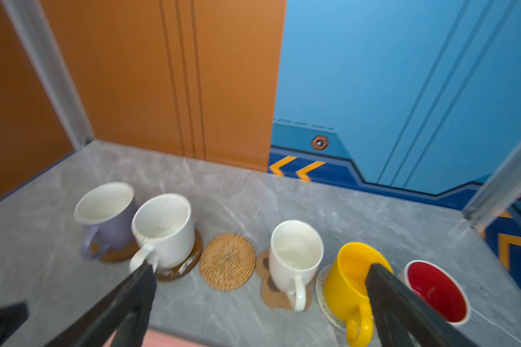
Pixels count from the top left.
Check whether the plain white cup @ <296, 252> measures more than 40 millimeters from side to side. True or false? true
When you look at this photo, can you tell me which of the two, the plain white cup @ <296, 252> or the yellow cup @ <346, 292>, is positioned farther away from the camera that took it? It would be the plain white cup.
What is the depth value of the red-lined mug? Depth: 352 millimeters.
